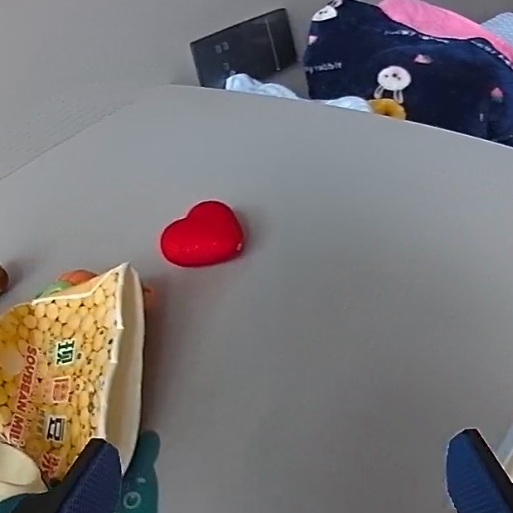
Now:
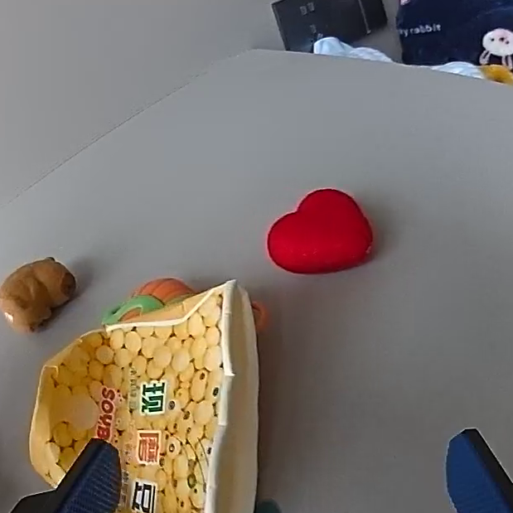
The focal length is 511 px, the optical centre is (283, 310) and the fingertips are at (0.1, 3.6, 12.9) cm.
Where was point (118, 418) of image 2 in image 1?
[39, 369]
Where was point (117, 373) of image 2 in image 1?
[39, 335]
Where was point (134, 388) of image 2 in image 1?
[51, 346]
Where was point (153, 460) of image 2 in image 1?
[64, 398]
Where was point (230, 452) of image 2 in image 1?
[120, 385]
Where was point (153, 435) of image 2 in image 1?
[64, 380]
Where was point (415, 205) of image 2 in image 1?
[283, 215]
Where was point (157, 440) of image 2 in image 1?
[67, 383]
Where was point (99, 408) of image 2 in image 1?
[24, 360]
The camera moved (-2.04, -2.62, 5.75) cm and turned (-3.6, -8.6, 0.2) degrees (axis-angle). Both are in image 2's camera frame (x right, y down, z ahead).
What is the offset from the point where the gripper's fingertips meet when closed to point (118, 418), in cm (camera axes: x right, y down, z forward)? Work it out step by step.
Match in image 1: (39, 369)
Lens distortion: large, but it has little effect on this depth
Without the rotation = (39, 369) rotated by (3.6, 8.6, -0.2) degrees = (129, 335)
Shift in y = 335 − 418 = -83 px
Pixels from centre = 335 − 310 = 25 px
Depth = (focal length × move down − pixels from centre × move ahead) / shift = (511 × (-2.62) − 25 × 5.75) / (-83) = (-1338.82 − 143.75) / (-83) = -1482.57 / (-83) = 17.9 cm
Right of the camera ≈ -6.1 cm
Down from the camera ≈ 4.0 cm
From the fingertips = (right, down, depth) − fingertips = (-6.1, 4.0, 17.9) − (0.1, 3.6, 12.9) = (-6.2, 0.4, 5.0) cm
Is that point where the fingertips would close? no
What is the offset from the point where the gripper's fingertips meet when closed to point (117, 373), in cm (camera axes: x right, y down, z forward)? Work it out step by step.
Match in image 1: (39, 335)
Lens distortion: large, but it has little effect on this depth
Without the rotation = (39, 335) rotated by (3.6, 8.6, -0.2) degrees = (128, 303)
Shift in y = 303 − 373 = -70 px
Pixels from centre = 303 − 310 = -7 px
Depth = (focal length × move down − pixels from centre × move ahead) / shift = (511 × (-2.62) − (-7) × 5.75) / (-70) = (-1338.82 − (-40.25)) / (-70) = -1298.57 / (-70) = 18.6 cm
Right of the camera ≈ -6.3 cm
Down from the camera ≈ 2.4 cm
From the fingertips = (right, down, depth) − fingertips = (-6.3, 2.4, 18.6) − (0.1, 3.6, 12.9) = (-6.4, -1.2, 5.7) cm
Is that point where the fingertips would close? no
